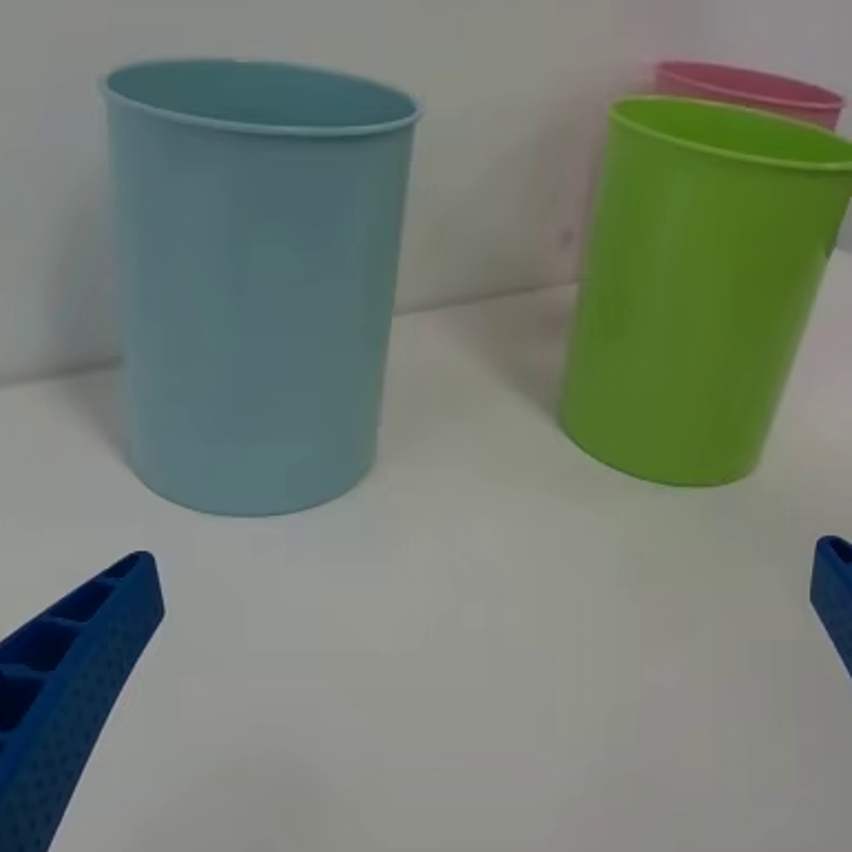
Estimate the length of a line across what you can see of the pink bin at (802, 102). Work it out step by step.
Actual size ≈ 15.4 cm
Edge pixels: (655, 70), (839, 110)
Size in pixels = √((839 − 655)² + (110 − 70)²) = 188 px
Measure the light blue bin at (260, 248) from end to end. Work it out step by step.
Actual size ≈ 26.0 cm
Edge pixels: (231, 511), (264, 66)
Size in pixels = √((264 − 231)² + (511 − 66)²) = 446 px
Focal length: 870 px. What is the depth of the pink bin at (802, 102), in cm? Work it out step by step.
Distance = focal length × actual size / size in pixels = 870 × 15.4 / 188 = 71.3 cm
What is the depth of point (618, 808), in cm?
34.4
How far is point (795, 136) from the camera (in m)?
0.58
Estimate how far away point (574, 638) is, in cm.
42.6
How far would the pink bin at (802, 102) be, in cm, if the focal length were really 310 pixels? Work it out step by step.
Distance = focal length × actual size / size in pixels = 310 × 15.4 / 188 = 25.4 cm
